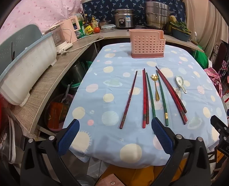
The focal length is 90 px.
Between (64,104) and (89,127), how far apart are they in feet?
1.15

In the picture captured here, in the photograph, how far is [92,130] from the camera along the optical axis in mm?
221

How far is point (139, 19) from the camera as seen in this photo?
2.880 ft

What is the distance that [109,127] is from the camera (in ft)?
0.73

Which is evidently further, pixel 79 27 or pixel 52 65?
pixel 79 27

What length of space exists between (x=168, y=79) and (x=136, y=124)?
22.3cm

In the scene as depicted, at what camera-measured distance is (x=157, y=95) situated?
260 millimetres

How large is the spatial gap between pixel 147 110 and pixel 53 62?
20.07 inches

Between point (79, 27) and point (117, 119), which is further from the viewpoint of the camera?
point (79, 27)

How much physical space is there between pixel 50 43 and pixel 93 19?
2.759 feet

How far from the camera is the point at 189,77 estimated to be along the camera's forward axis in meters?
0.29

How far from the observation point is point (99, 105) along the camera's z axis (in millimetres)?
271

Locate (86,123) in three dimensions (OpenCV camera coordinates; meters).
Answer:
(-0.081, 0.090, 0.237)

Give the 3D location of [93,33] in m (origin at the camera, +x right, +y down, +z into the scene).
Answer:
(-0.244, -0.684, 0.822)

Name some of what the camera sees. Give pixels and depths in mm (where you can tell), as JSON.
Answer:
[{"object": "rice cooker", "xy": [124, 18], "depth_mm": 683}, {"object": "stacked steel steamer pot", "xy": [156, 14]}, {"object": "wooden counter", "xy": [60, 68], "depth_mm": 336}, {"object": "tomato", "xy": [97, 29], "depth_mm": 781}]

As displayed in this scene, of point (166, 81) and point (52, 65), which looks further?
point (52, 65)

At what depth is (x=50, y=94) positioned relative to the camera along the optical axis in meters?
0.26

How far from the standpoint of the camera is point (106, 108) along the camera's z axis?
0.26 m
